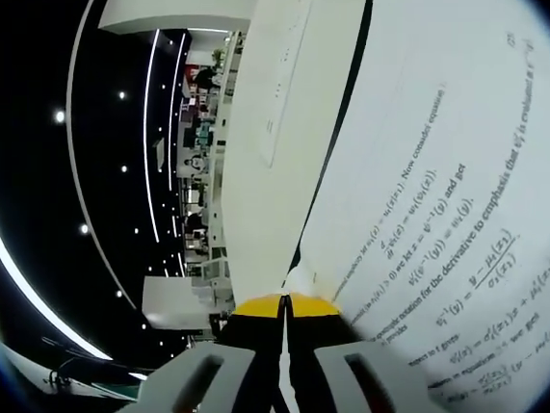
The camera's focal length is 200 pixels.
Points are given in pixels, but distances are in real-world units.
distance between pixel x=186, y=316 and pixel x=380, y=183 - 453 cm
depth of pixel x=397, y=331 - 6 cm
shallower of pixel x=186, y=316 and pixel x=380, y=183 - pixel x=380, y=183
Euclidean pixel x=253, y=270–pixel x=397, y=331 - 29 cm
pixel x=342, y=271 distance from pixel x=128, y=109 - 485 cm
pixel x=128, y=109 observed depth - 312 cm
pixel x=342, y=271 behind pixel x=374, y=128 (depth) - 2 cm
